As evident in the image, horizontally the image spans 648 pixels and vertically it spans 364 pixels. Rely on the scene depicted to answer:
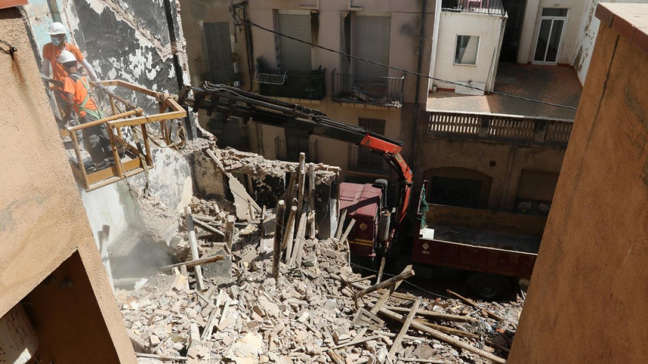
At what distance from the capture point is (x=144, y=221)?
1121 centimetres

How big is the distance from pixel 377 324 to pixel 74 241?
8.91 meters

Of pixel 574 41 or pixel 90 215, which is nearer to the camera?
pixel 90 215

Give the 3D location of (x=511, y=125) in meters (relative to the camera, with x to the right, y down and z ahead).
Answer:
(7.36, -2.23, 18.02)

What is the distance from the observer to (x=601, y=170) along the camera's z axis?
4.23 m

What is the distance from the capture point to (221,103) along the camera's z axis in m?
11.9

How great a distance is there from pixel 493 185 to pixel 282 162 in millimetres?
9842

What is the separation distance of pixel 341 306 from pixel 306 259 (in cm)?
167

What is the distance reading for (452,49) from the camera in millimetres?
20625

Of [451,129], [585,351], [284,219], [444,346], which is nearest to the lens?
[585,351]

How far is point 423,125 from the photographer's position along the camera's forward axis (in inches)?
746

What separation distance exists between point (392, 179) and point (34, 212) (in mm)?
17355

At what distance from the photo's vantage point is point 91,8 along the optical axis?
9352mm

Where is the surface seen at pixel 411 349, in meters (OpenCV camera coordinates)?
(2.10, 4.02, 10.97)

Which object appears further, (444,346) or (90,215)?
(444,346)

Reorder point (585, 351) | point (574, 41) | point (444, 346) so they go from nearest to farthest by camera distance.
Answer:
point (585, 351) < point (444, 346) < point (574, 41)

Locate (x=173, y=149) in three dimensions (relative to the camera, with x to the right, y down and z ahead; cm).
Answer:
(-407, -89, 1234)

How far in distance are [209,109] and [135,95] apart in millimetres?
1768

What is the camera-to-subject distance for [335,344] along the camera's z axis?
10.4m

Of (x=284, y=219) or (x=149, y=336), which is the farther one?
(x=284, y=219)

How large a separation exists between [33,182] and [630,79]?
16.1 ft

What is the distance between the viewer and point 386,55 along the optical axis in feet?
61.2

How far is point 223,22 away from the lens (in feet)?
64.7
